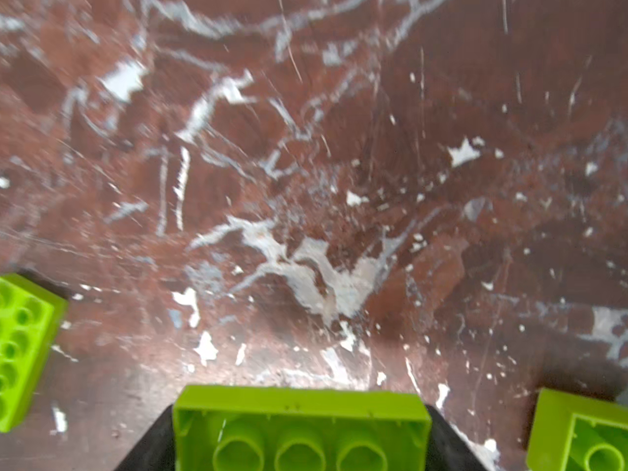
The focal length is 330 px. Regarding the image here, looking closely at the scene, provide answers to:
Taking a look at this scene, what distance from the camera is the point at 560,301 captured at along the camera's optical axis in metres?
0.149

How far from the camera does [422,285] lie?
0.150 meters

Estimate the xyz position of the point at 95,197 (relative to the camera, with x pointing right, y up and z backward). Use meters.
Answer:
(-0.105, 0.017, -0.153)

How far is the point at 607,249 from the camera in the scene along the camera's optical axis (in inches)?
5.80

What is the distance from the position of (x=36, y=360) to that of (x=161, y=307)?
64 millimetres

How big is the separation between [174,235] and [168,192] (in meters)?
0.019

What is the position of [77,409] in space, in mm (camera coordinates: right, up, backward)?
(-117, -80, -158)

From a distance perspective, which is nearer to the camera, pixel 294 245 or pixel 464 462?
pixel 464 462

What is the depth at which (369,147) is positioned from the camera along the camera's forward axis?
0.486ft

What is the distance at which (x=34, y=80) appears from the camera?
0.497 feet

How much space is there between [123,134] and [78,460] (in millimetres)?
152

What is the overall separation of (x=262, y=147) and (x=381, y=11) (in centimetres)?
7.6

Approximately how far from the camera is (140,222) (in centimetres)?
15.3

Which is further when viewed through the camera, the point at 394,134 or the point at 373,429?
the point at 394,134

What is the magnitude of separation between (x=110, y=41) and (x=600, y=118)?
0.715 feet

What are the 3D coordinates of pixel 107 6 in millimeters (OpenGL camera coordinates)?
(-97, 101, -149)

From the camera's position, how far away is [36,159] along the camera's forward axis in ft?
0.503

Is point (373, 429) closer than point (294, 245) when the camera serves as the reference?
Yes

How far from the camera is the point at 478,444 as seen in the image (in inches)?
6.01

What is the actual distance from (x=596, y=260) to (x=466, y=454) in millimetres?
118

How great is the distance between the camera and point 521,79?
0.145 meters
